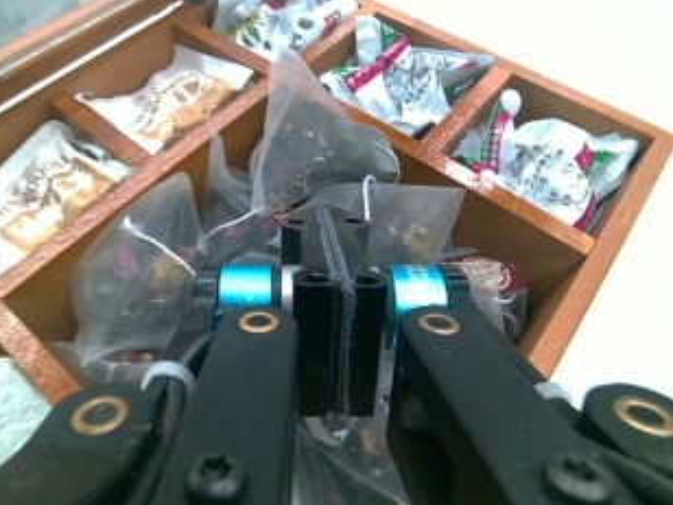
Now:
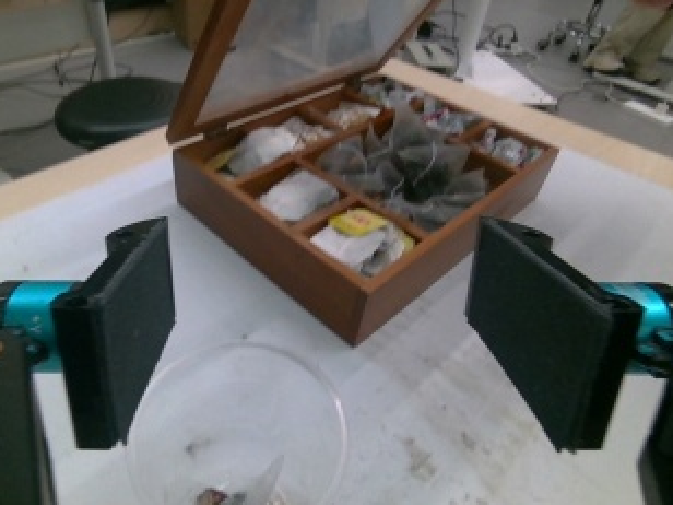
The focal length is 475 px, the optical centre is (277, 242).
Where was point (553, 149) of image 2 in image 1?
[666, 141]
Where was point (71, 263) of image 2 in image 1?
out of view
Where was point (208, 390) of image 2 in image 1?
out of view
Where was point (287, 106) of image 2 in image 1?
[22, 97]
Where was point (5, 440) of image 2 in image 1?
on the gripper
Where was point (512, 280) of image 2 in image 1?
on the gripper
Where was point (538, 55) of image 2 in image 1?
out of view
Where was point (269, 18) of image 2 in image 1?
out of view
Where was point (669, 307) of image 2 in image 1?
on the gripper
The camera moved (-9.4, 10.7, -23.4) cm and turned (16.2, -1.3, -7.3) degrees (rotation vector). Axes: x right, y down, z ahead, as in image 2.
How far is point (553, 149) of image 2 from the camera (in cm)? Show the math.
In image 1: (666, 141)
Lens distortion: small
Corrected for the turn = (666, 141) rotated by (-16.2, 1.3, 7.3) degrees = (684, 327)
Parallax in y = 327 - 149 = 178 px
Pixels from centre = 327 - 242 = 85 px
Depth = (focal length * move down - pixels from centre * move ahead) / parallax = (475 * 10.7 - 85 * (-23.4)) / 178 = (5082.5 - (-1989)) / 178 = 7071.5 / 178 = 39.7 cm
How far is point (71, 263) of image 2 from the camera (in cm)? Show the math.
In image 1: out of view, so can't triangulate
Depth ~ 33.4 cm
